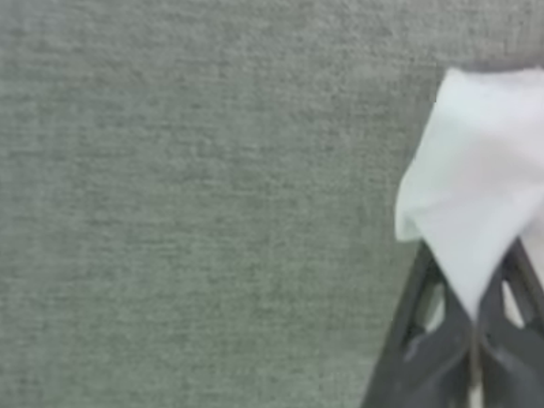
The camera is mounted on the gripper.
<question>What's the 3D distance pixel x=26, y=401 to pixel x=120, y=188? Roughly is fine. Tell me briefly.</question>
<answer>That's roughly 4 cm.</answer>
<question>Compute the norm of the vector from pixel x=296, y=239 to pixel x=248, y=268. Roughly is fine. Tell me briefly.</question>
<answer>The distance is about 1 cm.</answer>
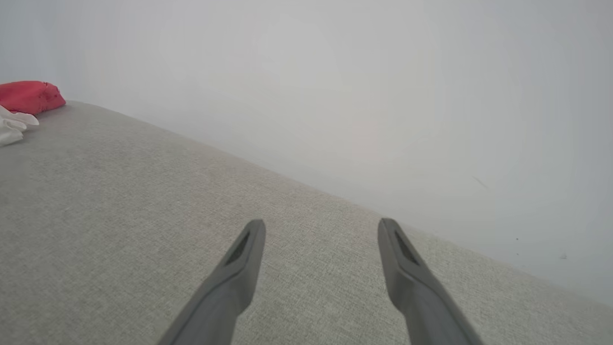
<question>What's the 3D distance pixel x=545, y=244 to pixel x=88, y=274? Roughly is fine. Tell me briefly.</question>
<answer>That's roughly 51 cm.</answer>
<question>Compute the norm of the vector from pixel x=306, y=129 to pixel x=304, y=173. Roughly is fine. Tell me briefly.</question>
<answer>The distance is about 8 cm.</answer>
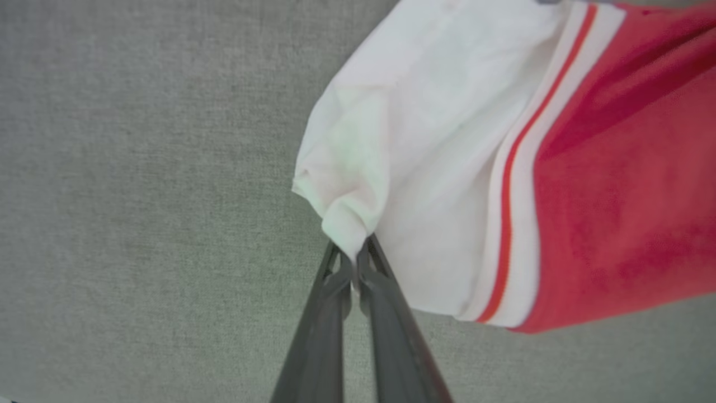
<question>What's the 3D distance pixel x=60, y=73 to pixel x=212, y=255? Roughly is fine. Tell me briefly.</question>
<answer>That's roughly 11 cm.</answer>
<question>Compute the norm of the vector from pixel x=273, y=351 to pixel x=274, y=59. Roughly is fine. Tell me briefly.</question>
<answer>The distance is about 14 cm.</answer>
